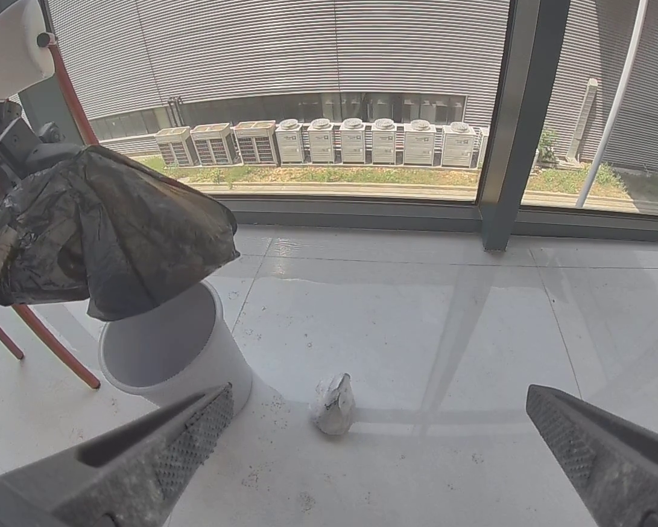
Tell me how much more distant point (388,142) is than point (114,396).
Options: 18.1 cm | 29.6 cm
18.1 cm
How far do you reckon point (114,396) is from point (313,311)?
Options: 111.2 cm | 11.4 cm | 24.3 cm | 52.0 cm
52.0 cm
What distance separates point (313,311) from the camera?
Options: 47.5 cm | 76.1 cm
76.1 cm
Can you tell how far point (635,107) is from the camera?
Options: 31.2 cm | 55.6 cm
55.6 cm
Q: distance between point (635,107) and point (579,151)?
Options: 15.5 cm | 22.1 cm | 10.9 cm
22.1 cm
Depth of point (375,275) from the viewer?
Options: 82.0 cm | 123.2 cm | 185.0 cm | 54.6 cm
82.0 cm
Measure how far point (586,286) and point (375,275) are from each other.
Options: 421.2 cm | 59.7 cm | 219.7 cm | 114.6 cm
59.7 cm
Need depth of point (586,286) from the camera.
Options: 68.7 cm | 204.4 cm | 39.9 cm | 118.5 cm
68.7 cm
